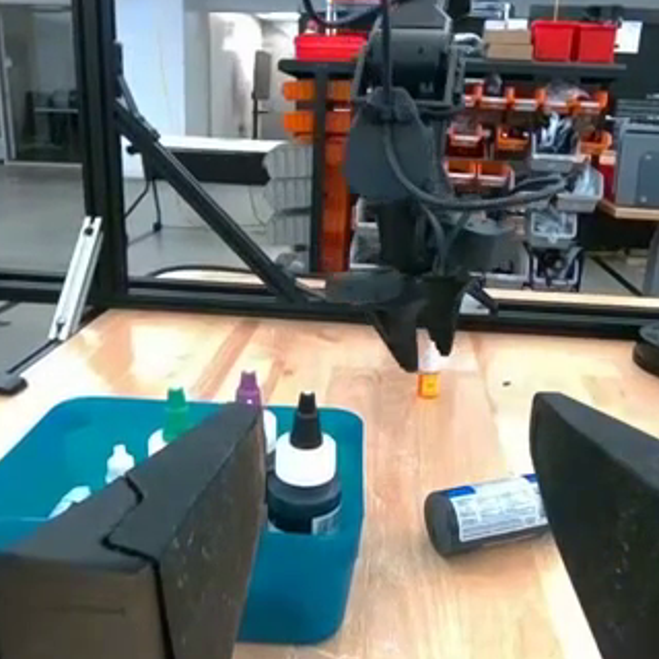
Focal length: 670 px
You point straight at the larger blue bottle @ x=487, y=513 after moving 0.075m to the right and 0.189m down.
Counting only the direction the gripper points, the larger blue bottle @ x=487, y=513 is ahead of the jaw tips by 0.218m.
